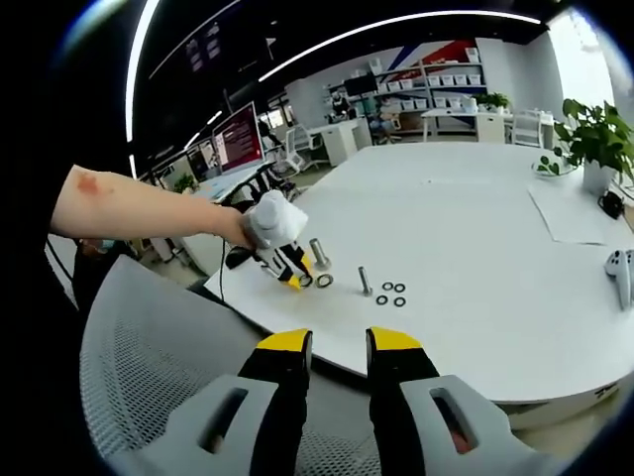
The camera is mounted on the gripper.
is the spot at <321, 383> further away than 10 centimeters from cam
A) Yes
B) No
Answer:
A
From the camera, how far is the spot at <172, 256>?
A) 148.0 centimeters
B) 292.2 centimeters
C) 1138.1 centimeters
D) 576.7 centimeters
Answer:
B
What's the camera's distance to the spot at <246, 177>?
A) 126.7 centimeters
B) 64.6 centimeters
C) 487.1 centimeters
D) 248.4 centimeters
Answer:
B
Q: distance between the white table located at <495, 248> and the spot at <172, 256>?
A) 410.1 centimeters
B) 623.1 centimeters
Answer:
A
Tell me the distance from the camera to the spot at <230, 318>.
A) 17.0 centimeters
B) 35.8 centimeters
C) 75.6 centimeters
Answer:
B
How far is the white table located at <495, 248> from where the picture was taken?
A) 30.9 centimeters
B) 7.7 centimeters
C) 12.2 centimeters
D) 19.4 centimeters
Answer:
A
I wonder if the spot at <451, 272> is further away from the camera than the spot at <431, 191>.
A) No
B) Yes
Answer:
A
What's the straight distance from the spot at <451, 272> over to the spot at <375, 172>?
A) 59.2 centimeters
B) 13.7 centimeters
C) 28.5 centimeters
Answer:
A
